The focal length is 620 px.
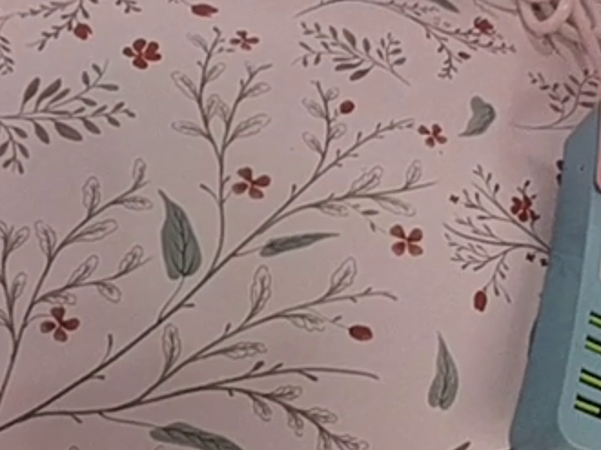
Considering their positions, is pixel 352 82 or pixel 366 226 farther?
pixel 352 82

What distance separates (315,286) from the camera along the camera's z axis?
0.217 metres

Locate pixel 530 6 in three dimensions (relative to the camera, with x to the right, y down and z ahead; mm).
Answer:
(133, -122, 323)

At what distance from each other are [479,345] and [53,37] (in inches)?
8.58

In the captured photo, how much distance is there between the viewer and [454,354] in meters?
0.214

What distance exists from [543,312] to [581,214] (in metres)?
0.041

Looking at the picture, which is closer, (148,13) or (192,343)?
(192,343)

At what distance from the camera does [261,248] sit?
22.0 cm

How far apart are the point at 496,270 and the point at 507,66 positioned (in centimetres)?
11.6

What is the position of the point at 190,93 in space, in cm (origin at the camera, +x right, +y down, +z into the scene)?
(-4.5, -5.4, 24.8)

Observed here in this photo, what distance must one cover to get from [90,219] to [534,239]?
0.572 ft

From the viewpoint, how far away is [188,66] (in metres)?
0.255

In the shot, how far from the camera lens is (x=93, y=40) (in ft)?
0.832

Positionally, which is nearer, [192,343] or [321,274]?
[192,343]

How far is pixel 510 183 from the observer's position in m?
0.256

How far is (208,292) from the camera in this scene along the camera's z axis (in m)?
0.209

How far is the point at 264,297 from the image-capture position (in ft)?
0.694

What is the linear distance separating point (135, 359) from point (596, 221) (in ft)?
0.564

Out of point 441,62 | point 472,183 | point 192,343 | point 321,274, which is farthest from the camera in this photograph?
point 441,62

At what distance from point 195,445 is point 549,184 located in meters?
0.183

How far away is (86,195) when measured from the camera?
0.713 feet

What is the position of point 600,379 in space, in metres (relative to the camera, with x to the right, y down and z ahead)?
(0.099, 0.051, 0.185)

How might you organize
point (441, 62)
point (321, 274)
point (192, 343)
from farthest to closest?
1. point (441, 62)
2. point (321, 274)
3. point (192, 343)
